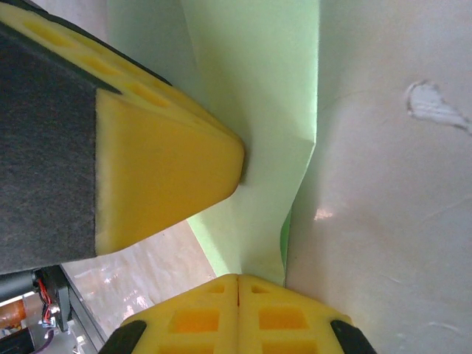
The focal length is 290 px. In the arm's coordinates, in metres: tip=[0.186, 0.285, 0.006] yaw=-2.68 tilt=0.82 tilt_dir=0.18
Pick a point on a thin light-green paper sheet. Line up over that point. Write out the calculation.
Thin light-green paper sheet: at (246, 54)
Spot straight below the gripper: (243, 286)
Error right in the image ≈ 0.001 m
Error up in the image ≈ 0.071 m
Image right, in the arm's axes = (cos(yaw), sin(yaw)) = (cos(-2.68), sin(-2.68)) = (-0.895, -0.445)
Image up, in the arm's axes = (-sin(yaw), cos(yaw)) = (0.445, -0.895)
Move = error right · image right + error up · image up = 0.001 · (-0.895, -0.445) + 0.071 · (0.445, -0.895) = (0.031, -0.064) m
Goal = tip + move = (0.186, 0.285) + (0.031, -0.064) = (0.217, 0.221) m
Distance to move = √(0.031² + (-0.064)²) = 0.071 m
Lined up before the move (within 0.02 m)? 0.071 ≥ 0.02, so no
